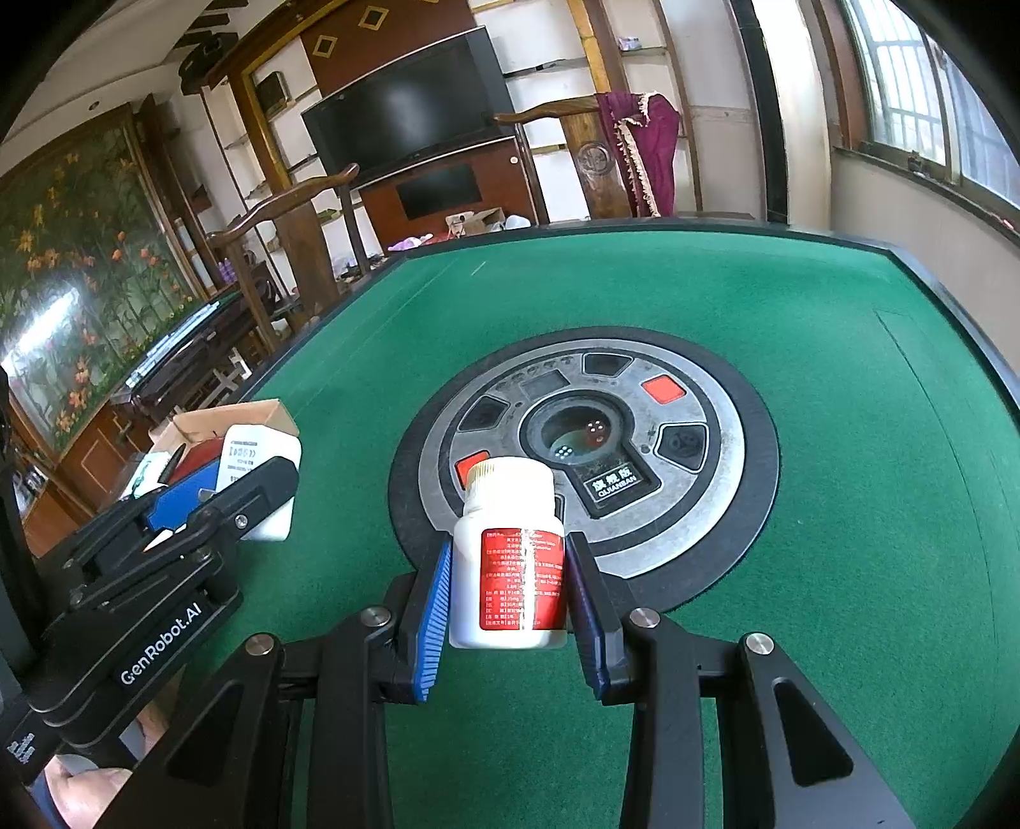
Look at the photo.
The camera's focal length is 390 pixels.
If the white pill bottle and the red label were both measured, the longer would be the white pill bottle.
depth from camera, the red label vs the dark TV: closer
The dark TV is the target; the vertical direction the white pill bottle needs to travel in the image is up.
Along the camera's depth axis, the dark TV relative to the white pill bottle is farther.
